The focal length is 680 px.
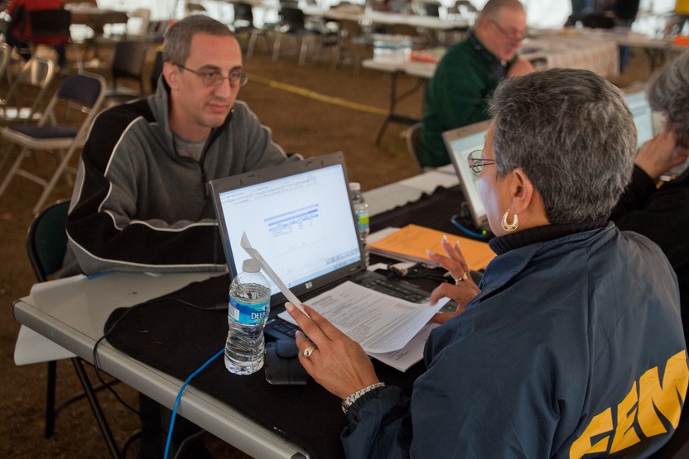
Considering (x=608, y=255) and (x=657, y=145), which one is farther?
(x=657, y=145)

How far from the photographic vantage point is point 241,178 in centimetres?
150

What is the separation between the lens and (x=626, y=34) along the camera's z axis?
8.32 m

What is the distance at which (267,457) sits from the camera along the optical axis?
114cm

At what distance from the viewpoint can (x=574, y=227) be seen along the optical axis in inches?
41.5

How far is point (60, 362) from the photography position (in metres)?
2.75

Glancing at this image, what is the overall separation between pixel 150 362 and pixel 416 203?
1.32m

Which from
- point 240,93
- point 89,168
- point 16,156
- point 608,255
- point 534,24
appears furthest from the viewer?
point 534,24

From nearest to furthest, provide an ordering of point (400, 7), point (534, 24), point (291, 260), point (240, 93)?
point (291, 260)
point (240, 93)
point (400, 7)
point (534, 24)

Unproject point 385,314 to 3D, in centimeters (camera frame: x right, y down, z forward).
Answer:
(9, 19, 154)

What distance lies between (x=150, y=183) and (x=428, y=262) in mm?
874

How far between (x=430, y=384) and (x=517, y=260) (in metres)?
0.24

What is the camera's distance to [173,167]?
2096mm

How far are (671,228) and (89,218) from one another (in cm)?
146

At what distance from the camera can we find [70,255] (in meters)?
1.96

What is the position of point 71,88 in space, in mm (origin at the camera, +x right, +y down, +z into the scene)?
(-1776, -923, 4468)

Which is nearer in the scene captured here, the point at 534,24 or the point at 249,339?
the point at 249,339

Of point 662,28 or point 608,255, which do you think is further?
point 662,28

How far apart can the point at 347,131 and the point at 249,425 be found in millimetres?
5743

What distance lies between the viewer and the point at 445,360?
39.4 inches

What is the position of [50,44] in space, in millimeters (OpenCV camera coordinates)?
(-3244, -2047, 7566)

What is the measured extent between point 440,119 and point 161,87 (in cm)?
175

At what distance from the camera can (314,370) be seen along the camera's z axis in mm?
1217
